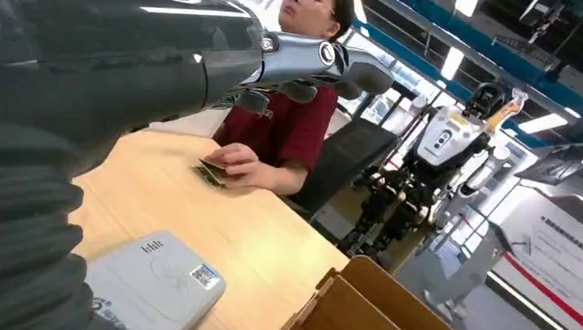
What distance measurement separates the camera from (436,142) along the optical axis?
75.63 inches

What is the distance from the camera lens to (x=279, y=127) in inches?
35.34

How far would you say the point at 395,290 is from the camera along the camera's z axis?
0.250m

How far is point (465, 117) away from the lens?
1.913 metres

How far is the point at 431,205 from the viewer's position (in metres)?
2.016

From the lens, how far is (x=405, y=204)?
2.054 m

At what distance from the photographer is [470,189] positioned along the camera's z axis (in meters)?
1.853

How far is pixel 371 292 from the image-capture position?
10.08 inches

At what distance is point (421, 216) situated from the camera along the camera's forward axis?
206.3 centimetres
